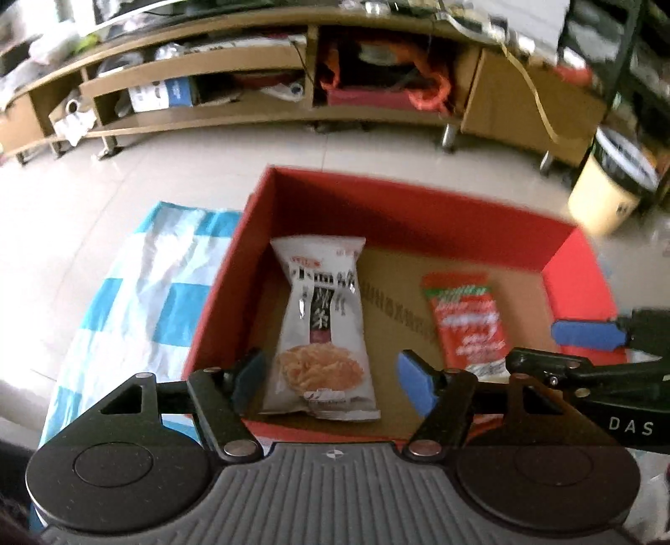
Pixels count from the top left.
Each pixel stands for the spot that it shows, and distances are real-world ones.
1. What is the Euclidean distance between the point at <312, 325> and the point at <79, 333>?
210mm
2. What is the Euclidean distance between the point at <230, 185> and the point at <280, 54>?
347mm
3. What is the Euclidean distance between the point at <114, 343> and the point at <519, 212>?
349mm
